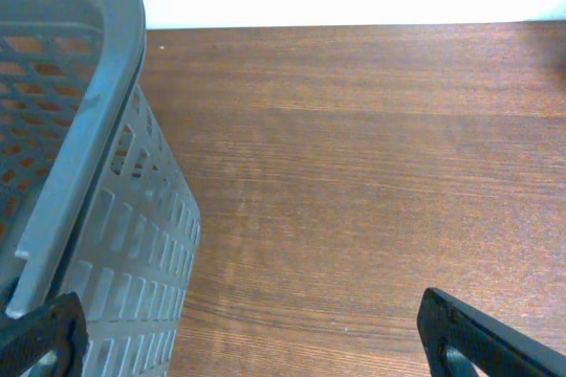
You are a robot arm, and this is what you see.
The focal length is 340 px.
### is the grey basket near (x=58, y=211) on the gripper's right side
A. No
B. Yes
A

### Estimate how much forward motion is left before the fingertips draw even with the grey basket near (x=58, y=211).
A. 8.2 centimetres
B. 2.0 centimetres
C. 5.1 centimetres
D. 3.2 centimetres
D

